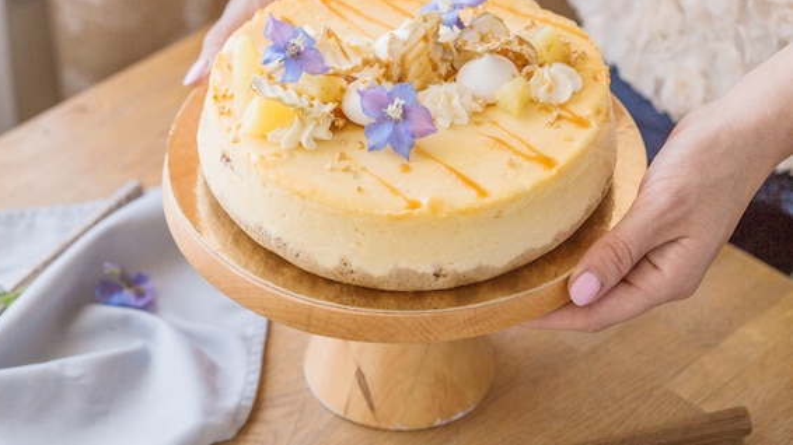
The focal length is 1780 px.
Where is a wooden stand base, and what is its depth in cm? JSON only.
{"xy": [400, 379], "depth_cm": 103.7}
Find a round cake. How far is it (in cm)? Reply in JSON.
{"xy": [408, 130], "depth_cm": 91.9}
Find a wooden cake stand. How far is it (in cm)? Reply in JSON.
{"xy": [381, 325], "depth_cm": 91.2}
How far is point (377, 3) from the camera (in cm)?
104.9
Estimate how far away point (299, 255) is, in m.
0.937
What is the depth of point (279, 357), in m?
1.090
